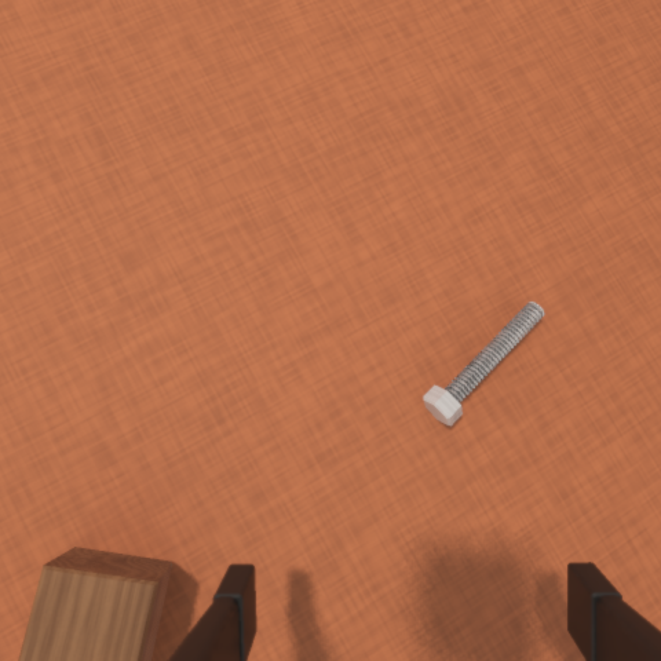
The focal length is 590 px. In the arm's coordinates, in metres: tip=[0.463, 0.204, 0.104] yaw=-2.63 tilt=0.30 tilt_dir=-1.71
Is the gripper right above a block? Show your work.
Block: pixel (97, 607)
Where the gripper would land: (363, 551)
Offset right in the image ≈ -0.080 m
Offset up in the image ≈ -0.006 m
Image right, in the arm's axes = (cos(yaw), sin(yaw)) = (cos(-2.63), sin(-2.63)) = (-0.872, -0.490)
Image up, in the arm's axes = (-sin(yaw), cos(yaw)) = (0.490, -0.872)
Move = offset right · image right + offset up · image up = -0.080 · (-0.872, -0.490) + (-0.006) · (0.490, -0.872) = (0.067, 0.044) m
New position = tip + move = (0.463, 0.204) + (0.067, 0.044) = (0.530, 0.248) m
Length of the move = √(0.067² + 0.044²) = 0.080 m
Lined up (within 0.02 m)? 0.080 ≥ 0.02, so no
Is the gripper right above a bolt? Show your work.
Bolt: pixel (481, 365)
Where the gripper would land: (363, 551)
Offset right in the image ≈ 0.043 m
Offset up in the image ≈ 0.064 m
Image right, in the arm's axes = (cos(yaw), sin(yaw)) = (cos(-2.63), sin(-2.63)) = (-0.872, -0.490)
Image up, in the arm's axes = (-sin(yaw), cos(yaw)) = (0.490, -0.872)
Move = offset right · image right + offset up · image up = 0.043 · (-0.872, -0.490) + 0.064 · (0.490, -0.872) = (-0.006, -0.077) m
New position = tip + move = (0.463, 0.204) + (-0.006, -0.077) = (0.457, 0.127) m
Length of the move = √((-0.006)² + (-0.077)²) = 0.077 m
Lined up (within 0.02 m)? 0.077 ≥ 0.02, so no
